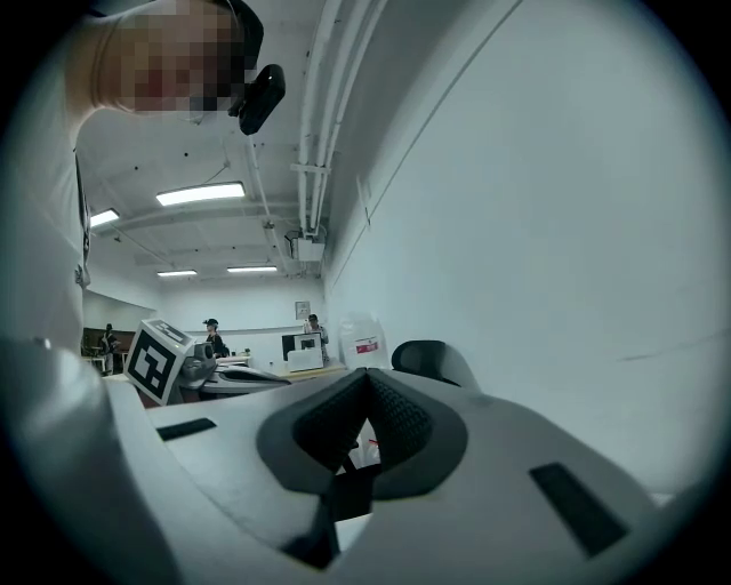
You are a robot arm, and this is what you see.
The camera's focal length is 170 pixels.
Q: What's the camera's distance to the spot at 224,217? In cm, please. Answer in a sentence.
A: The distance between the lens and the spot at 224,217 is 252.3 cm.
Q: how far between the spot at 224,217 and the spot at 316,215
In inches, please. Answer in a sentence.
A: The segment joining the spot at 224,217 and the spot at 316,215 has a length of 77.6 in.
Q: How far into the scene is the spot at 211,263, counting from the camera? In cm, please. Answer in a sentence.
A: The estimated depth of the spot at 211,263 from the camera is 399.0 cm.
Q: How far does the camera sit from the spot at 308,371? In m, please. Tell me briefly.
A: The depth of the spot at 308,371 is 2.141 m.
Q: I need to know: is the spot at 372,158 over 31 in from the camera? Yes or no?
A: Yes.
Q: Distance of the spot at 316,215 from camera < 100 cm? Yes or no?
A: No.
